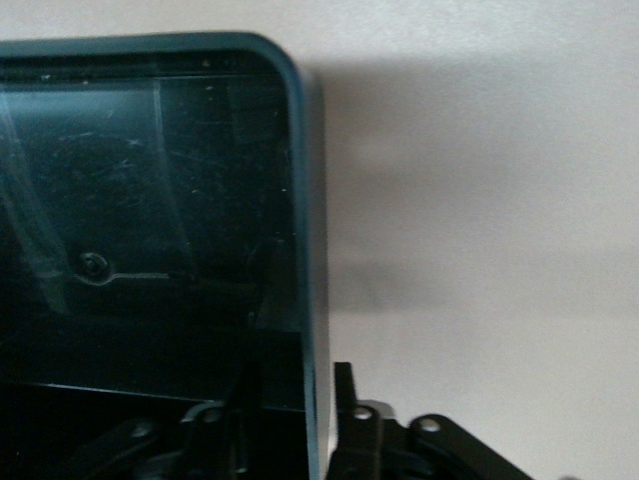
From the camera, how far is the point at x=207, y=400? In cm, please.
Its depth is about 27.1 cm.

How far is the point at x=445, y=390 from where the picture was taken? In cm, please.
Roughly 24.8 cm from the viewpoint.

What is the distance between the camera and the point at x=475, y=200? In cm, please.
About 19.5 cm.

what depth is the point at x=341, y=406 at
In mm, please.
I'd estimate 124 mm.

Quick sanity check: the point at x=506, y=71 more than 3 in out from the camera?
yes

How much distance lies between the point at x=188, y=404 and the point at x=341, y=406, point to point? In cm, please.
Roughly 16.9 cm in a straight line.

